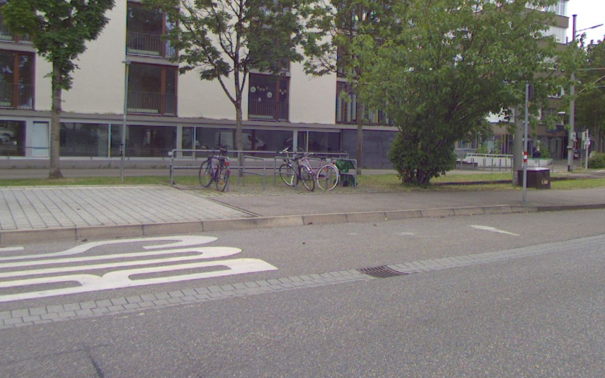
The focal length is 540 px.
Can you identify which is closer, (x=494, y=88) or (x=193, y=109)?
(x=494, y=88)

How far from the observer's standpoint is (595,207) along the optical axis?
46.7 ft

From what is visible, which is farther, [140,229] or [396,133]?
[396,133]

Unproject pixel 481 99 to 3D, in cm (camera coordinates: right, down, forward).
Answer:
(488, -236, 1480)

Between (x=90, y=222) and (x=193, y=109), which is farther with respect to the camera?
(x=193, y=109)

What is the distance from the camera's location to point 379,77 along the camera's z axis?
50.6ft

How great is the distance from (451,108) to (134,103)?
17730mm

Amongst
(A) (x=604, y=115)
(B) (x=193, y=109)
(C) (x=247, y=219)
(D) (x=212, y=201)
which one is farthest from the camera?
(A) (x=604, y=115)

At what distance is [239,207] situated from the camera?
10.3 metres

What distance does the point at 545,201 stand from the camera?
46.5 feet

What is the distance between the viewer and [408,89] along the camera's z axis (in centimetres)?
1395

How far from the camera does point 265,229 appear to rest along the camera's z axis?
29.5ft

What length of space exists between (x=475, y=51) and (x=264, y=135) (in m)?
43.3

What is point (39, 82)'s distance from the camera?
22.4 metres

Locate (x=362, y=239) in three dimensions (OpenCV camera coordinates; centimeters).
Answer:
(93, 75, 860)

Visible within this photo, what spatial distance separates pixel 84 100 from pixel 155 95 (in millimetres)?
5173

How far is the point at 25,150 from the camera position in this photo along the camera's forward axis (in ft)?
70.3

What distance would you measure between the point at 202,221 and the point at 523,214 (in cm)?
736

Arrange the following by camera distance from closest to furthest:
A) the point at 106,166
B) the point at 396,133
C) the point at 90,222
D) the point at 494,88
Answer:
1. the point at 90,222
2. the point at 494,88
3. the point at 396,133
4. the point at 106,166

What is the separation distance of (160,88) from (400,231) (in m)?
19.1

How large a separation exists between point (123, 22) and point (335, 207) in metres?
18.0

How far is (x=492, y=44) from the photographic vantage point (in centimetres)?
1337

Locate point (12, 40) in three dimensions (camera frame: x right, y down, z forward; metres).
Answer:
(-12.32, -6.06, 21.79)
